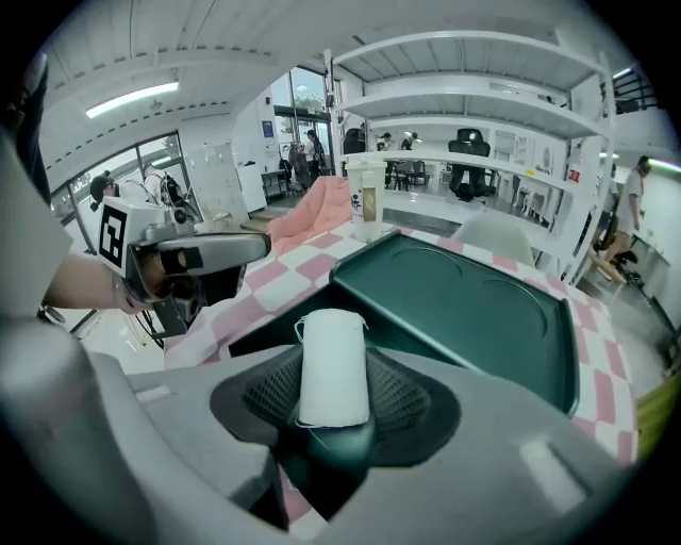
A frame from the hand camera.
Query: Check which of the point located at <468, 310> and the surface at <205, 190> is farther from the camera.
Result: surface at <205, 190>
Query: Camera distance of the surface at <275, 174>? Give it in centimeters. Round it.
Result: 383
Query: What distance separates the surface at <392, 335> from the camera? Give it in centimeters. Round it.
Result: 14
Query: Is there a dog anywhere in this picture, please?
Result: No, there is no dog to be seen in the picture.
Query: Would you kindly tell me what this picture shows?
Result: A fisheye view shows a gripper holding a white object near a dark green tray on a pink and white checkered table, with a cup, a pink chair, white shelves and several people in the room beyond.
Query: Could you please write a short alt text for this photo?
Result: A gripper holds a white object over a checkered tablecloth in a bright room with white shelves.
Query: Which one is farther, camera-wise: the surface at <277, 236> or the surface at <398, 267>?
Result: surface at <277, 236>
